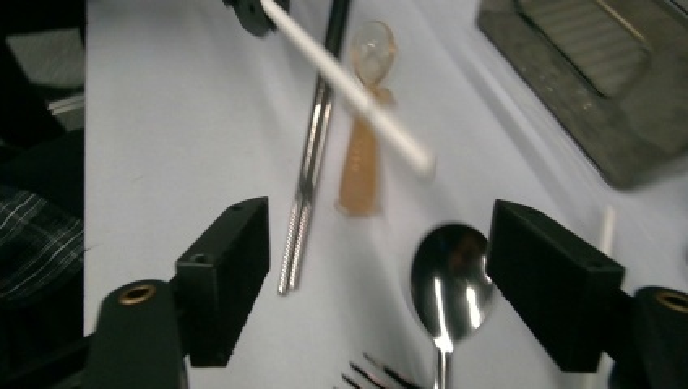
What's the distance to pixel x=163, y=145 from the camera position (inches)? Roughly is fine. 8 in or so.
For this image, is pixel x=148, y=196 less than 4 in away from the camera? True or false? False
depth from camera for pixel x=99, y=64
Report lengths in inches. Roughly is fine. Roughly 10 in from the viewpoint.
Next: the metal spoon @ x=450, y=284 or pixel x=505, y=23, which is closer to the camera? The nearer one is the metal spoon @ x=450, y=284.
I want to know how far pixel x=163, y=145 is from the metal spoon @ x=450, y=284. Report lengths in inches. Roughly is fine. About 7 in apart.
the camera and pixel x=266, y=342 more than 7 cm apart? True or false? True
